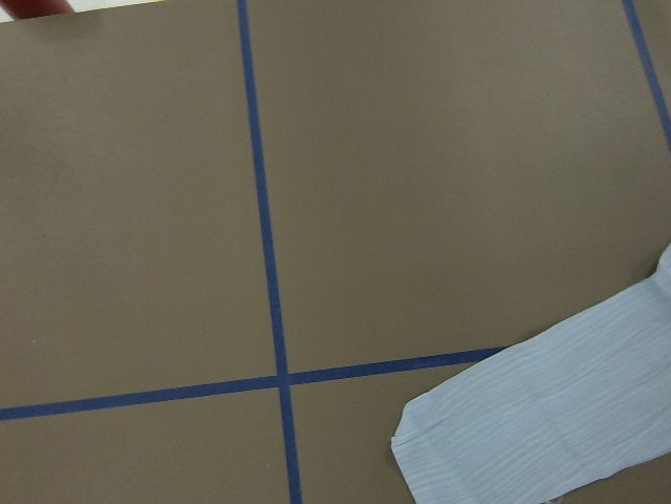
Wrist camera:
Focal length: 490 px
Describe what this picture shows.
A piece of pale, light-coloured fabric lies at the lower right of a brown surface marked with dark blue lines, with part of a red object at the top left corner.
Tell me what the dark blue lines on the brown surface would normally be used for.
Marking the surface into sections.
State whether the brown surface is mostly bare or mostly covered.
The brown surface is mostly bare.
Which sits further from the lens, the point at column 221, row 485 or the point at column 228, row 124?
The point at column 228, row 124.
